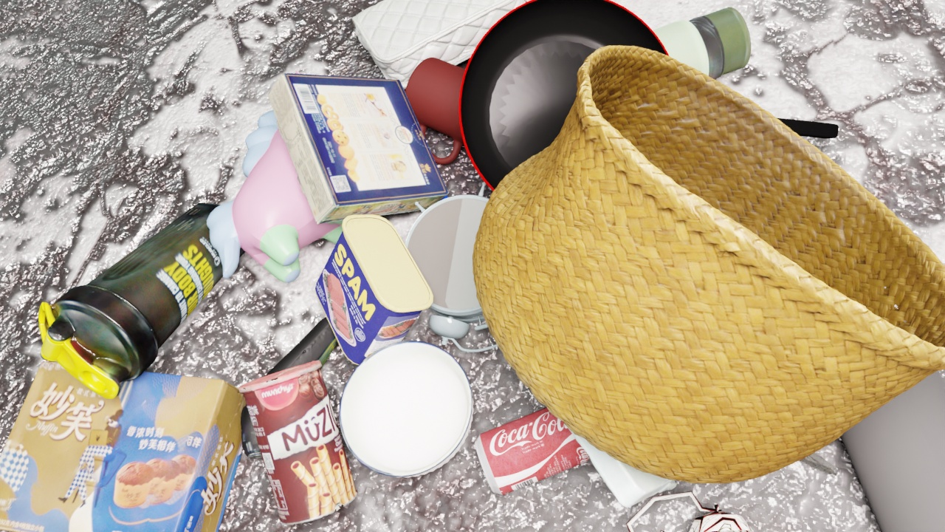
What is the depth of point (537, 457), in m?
0.549
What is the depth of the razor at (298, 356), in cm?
64.9
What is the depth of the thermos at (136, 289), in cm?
65.5
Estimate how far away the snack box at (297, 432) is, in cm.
58.3
